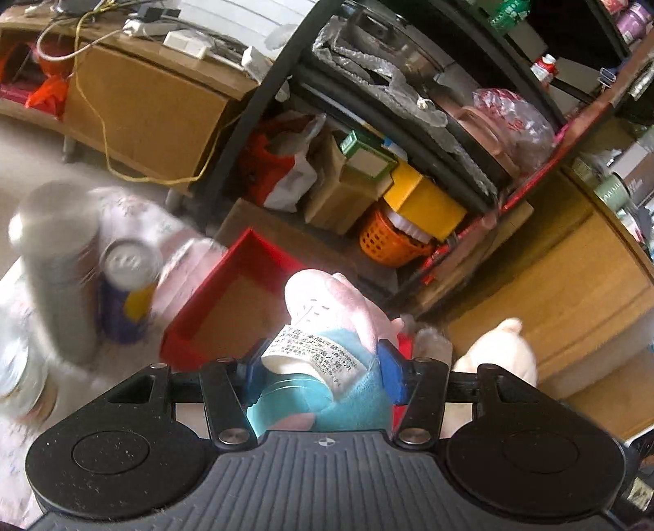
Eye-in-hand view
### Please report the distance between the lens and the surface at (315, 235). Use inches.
The surface at (315, 235) sits about 30.9 inches away.

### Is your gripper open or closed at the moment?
Partly open, around a soft toy

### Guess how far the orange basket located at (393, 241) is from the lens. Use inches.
About 32.4 inches from the camera.

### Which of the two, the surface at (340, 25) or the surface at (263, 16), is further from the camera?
The surface at (263, 16) is the more distant one.

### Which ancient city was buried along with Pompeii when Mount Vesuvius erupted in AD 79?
Herculaneum was also buried by that eruption.

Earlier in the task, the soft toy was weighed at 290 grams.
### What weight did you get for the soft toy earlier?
The soft toy weighed 290 grams.

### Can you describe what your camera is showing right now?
My gripper has a pink and blue plush toy between its fingers, in a cluttered room with shelves, a red bin, an orange basket and a table with cans on it.

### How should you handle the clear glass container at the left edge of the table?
Gently, keeping it upright

